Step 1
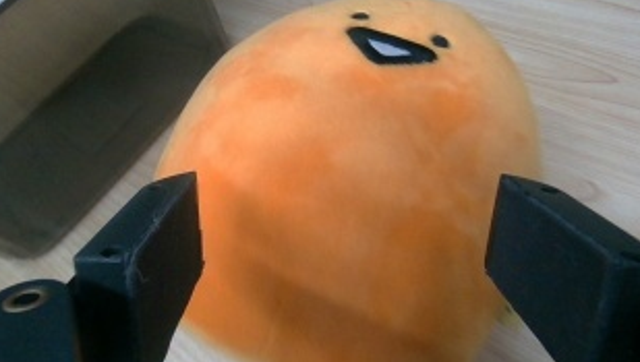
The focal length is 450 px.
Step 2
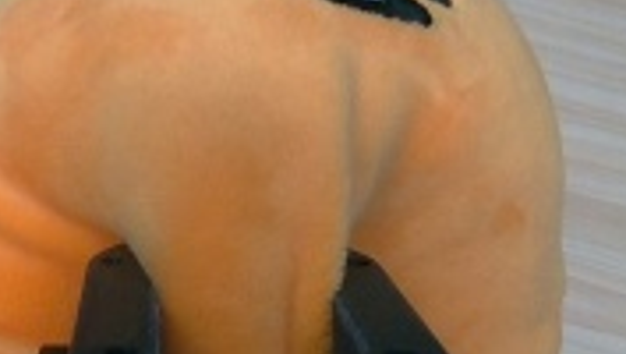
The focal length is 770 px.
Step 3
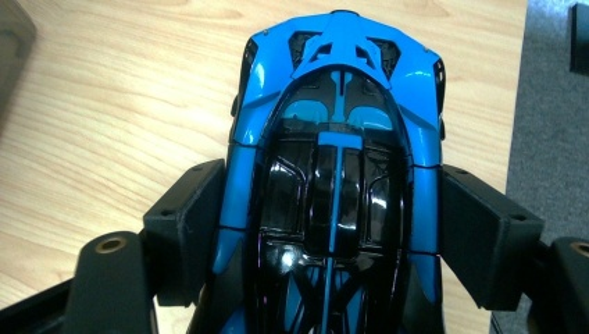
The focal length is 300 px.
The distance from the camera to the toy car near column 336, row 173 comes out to 8.2 cm.
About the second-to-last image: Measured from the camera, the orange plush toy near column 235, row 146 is 9.0 cm away.
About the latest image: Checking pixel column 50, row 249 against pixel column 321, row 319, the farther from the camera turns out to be pixel column 50, row 249.
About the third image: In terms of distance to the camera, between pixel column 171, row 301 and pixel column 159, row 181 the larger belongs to pixel column 159, row 181.
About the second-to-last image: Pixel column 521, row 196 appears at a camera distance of 12.3 cm.
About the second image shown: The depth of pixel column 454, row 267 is 12.1 cm.
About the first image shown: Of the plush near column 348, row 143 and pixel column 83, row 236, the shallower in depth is the plush near column 348, row 143.
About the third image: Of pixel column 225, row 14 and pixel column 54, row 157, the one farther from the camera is pixel column 225, row 14.
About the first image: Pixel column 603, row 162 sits 20.4 cm from the camera.
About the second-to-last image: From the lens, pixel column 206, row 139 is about 9.0 cm away.
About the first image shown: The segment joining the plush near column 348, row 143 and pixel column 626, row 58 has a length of 16.7 cm.
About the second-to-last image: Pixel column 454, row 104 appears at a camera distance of 11.0 cm.
